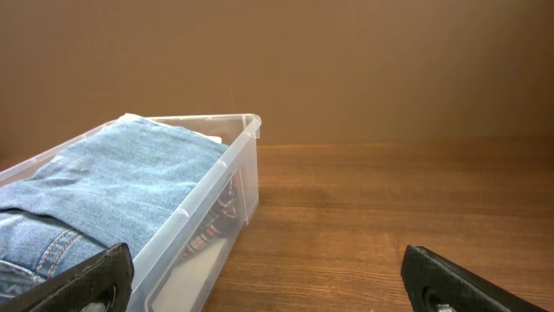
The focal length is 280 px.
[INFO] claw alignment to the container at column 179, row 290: 0.092 m left / 0.160 m down
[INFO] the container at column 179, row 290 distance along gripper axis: 0.118 m
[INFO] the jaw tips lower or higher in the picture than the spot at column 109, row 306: higher
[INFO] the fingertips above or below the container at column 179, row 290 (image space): above
